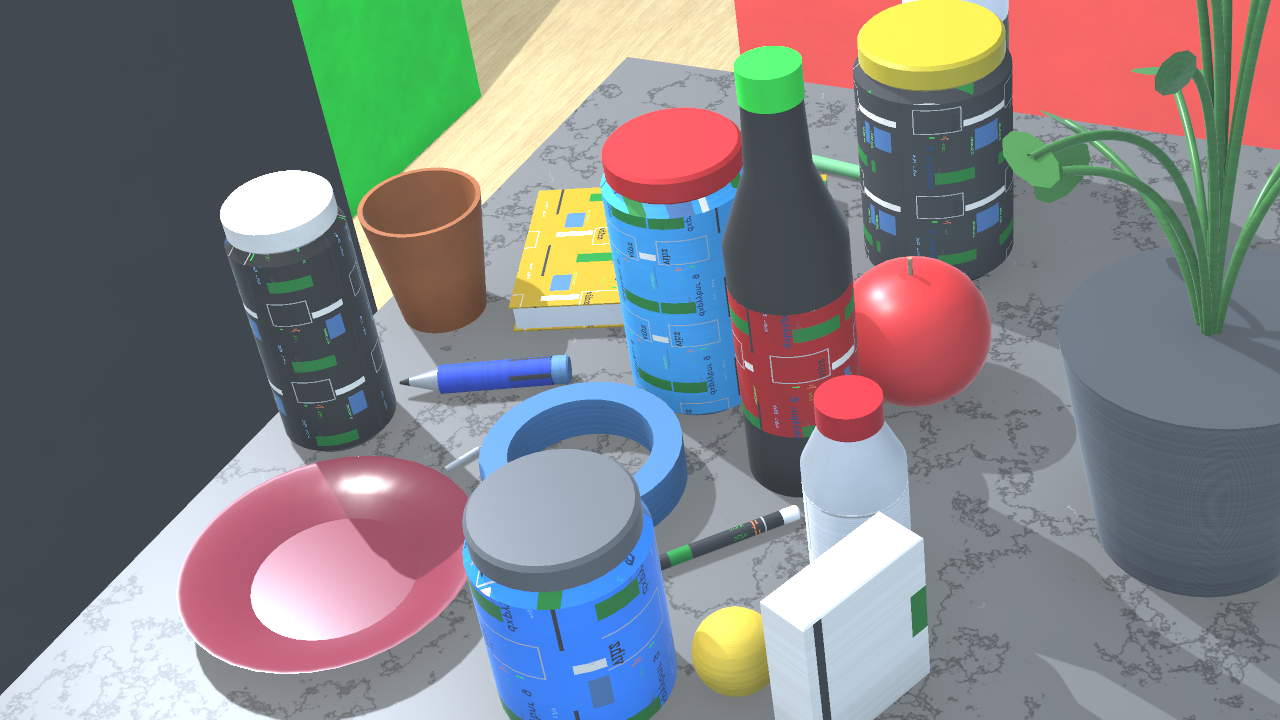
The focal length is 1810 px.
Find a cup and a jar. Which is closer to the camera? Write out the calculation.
Cup: pixel (431, 260), depth ≈ 102.0 cm
Jar: pixel (308, 309), depth ≈ 92.2 cm
Compare the depths: 92.2 < 102.0
Closer to the camera: jar
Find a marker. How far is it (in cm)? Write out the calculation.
Pixel: (495, 375)
Edges: (400, 382), (571, 368)
Apparent size = √((571 − 400)² + (382 − 368)²) = 172 px
Real size ≈ 9.8 cm
Depth = focal length × real size ÷ apparent size = 1810 × 9.8 ÷ 172 = 103.1 cm
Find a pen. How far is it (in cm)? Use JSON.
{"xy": [729, 537], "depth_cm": 88.4}
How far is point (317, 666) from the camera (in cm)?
83.6
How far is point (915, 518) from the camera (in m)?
0.886
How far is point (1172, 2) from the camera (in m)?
1.278
